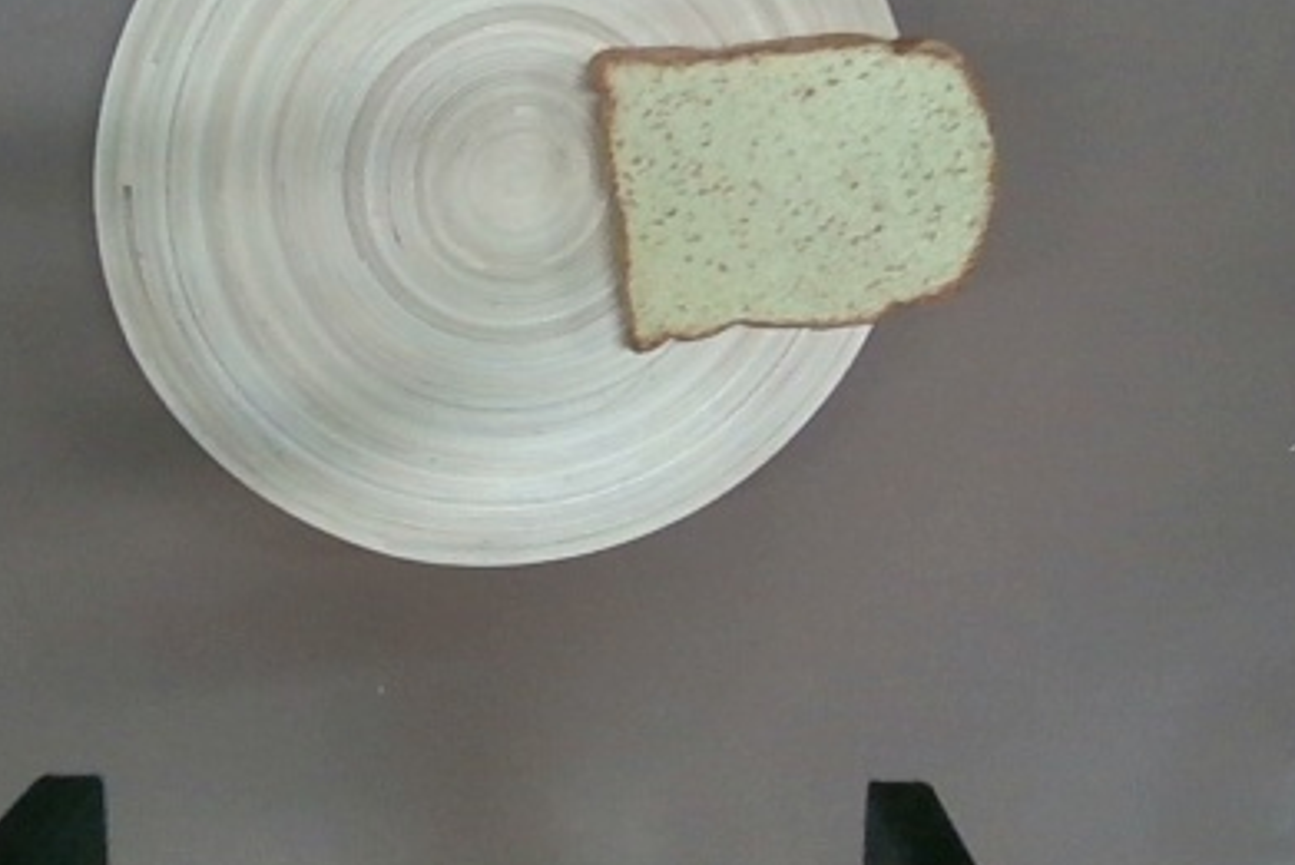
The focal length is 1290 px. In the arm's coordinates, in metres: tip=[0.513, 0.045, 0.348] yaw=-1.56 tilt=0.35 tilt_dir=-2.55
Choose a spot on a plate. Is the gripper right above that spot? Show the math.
Plate: at (352, 203)
Where the gripper would land: (361, 155)
Gap right in the image ~ -0.005 m
Gap up in the image ~ -0.018 m
Image right, in the arm's axes = (cos(yaw), sin(yaw)) = (cos(-1.56), sin(-1.56)) = (0.011, -1.000)
Image up, in the arm's axes = (-sin(yaw), cos(yaw)) = (1.000, 0.011)
Move = gap right * image right + gap up * image up = -0.005 * (0.011, -1.000) + (-0.018) * (1.000, 0.011) = (-0.018, 0.005) m
Target = tip + move = (0.513, 0.045) + (-0.018, 0.005) = (0.495, 0.050) m
Distance to move = sqrt((-0.018)**2 + 0.005**2) = 0.019 m
Lined up (within 0.02 m)? 0.019 < 0.02, so yes
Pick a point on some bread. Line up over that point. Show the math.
Bread: at (796, 180)
Where the gripper would land: (361, 155)
Gap right in the image ~ 0.157 m
Gap up in the image ~ -0.012 m
Image right, in the arm's axes = (cos(yaw), sin(yaw)) = (cos(-1.56), sin(-1.56)) = (0.011, -1.000)
Image up, in the arm's axes = (-sin(yaw), cos(yaw)) = (1.000, 0.011)
Move = gap right * image right + gap up * image up = 0.157 * (0.011, -1.000) + (-0.012) * (1.000, 0.011) = (-0.010, -0.157) m
Target = tip + move = (0.513, 0.045) + (-0.010, -0.157) = (0.503, -0.112) m
Distance to move = sqrt((-0.010)**2 + (-0.157)**2) = 0.157 m
Lined up before the move (within 0.02 m)? 0.157 >= 0.02, so no
